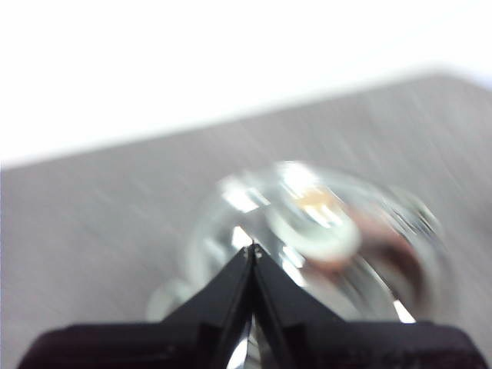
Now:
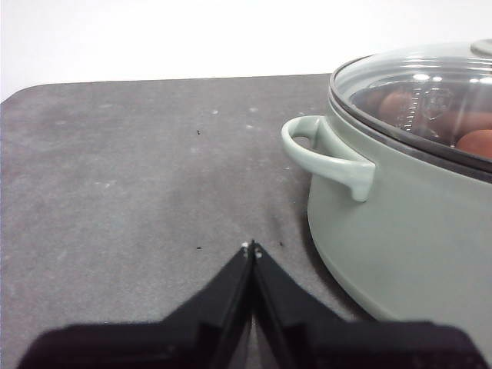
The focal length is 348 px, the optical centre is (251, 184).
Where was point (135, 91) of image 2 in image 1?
[21, 183]
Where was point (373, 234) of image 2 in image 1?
out of view
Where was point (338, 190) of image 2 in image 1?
hidden
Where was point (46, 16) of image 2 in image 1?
out of view
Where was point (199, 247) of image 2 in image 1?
out of view
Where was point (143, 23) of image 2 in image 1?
[15, 111]
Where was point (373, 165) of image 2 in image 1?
hidden
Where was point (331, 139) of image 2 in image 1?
hidden
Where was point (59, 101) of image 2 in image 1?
out of view
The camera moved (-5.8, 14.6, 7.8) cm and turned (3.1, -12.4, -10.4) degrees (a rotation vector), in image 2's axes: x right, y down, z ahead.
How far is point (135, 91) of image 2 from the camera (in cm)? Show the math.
Same point in image 1: (21, 183)
Lens distortion: small
Without the rotation = (21, 183) rotated by (-3.1, 12.4, 10.4) degrees = (119, 170)
Disparity in y = 170 - 91 = 79 px
Pixels from centre = 170 - 184 = -14 px
Depth = (focal length * move down - pixels from centre * move ahead) / disparity = (348 * 14.6 - (-14) * 7.8) / 79 = (5080.8 - (-109.2)) / 79 = 5190 / 79 = 65.7 cm
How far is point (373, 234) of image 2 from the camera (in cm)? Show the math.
Same point in image 1: out of view, so can't triangulate
Depth by eye ~ 19.9 cm
